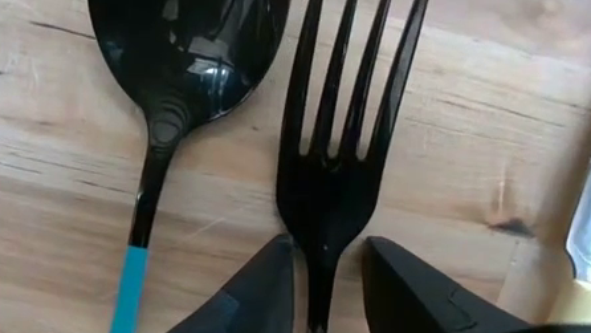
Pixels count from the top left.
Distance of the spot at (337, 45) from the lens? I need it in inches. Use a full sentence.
The camera sees the spot at (337, 45) at a depth of 3.9 inches.
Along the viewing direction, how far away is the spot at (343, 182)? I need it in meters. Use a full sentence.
Relative to the camera, the spot at (343, 182) sits at a depth of 0.104 meters.
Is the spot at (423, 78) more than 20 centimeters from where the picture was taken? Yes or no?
No.
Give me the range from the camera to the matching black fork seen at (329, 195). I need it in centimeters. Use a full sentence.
The matching black fork seen at (329, 195) has a depth from the camera of 10.4 centimeters.
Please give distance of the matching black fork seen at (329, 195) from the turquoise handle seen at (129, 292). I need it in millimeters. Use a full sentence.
The actual distance between the matching black fork seen at (329, 195) and the turquoise handle seen at (129, 292) is close to 55 millimeters.
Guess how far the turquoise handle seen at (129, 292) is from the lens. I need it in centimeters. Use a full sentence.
The turquoise handle seen at (129, 292) has a depth from the camera of 10.4 centimeters.
